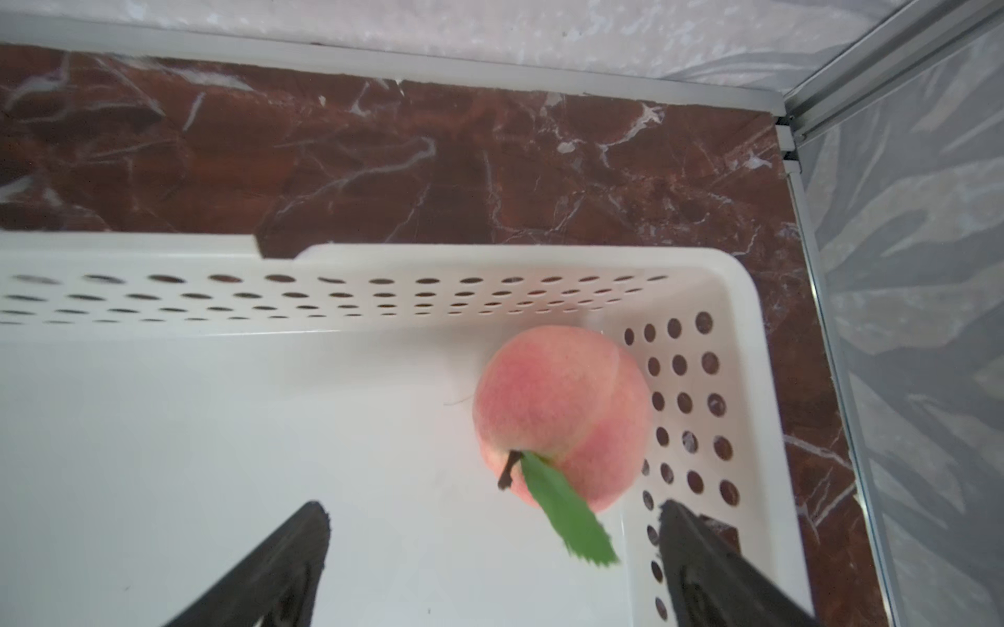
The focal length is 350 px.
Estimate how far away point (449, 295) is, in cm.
13.6
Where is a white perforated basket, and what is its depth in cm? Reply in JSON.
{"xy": [190, 410], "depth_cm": 15.0}
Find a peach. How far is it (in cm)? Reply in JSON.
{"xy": [562, 390], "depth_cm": 12.8}
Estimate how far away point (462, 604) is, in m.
0.162
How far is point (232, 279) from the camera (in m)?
0.105
